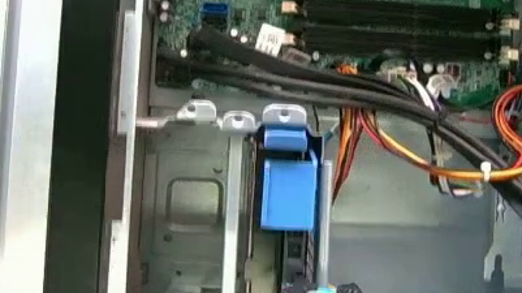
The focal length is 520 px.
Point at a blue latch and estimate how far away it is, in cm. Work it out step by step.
Position in the image: (290, 180)
Opposite edges: (288, 231), (292, 129)
Span in the image = sqrt((292 - 288)^2 + (231 - 129)^2) = 102 px
Actual span ≈ 4.1 cm
Depth = focal length * actual span / span in the image = 520 * 4.1 / 102 = 20.9 cm
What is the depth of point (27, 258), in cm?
33.3
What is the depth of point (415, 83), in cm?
32.1
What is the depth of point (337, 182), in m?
0.297
